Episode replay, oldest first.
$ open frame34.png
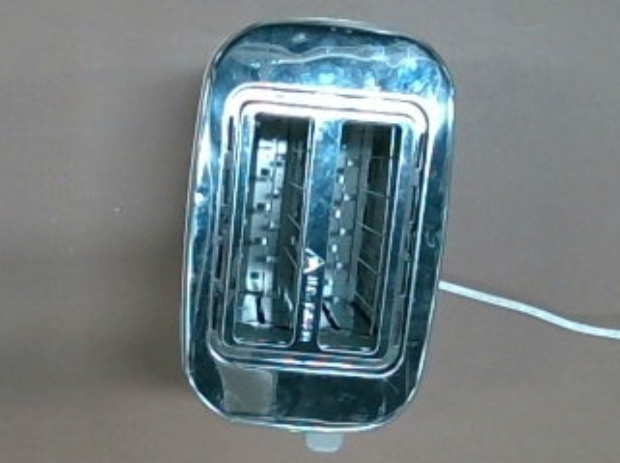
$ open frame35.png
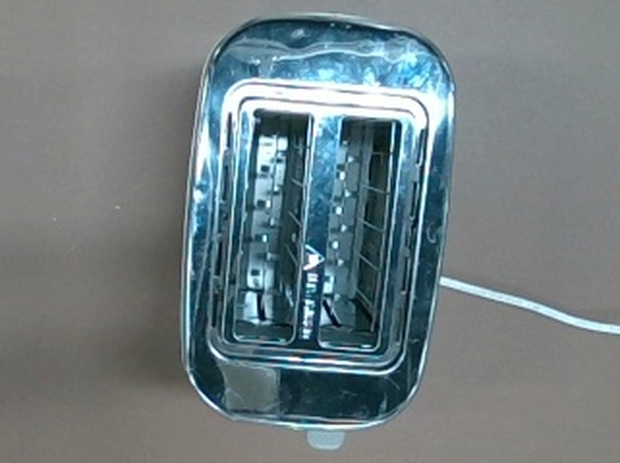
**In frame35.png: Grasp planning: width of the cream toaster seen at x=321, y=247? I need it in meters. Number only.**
0.156

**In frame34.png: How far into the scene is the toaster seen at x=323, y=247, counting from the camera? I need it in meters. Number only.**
0.447

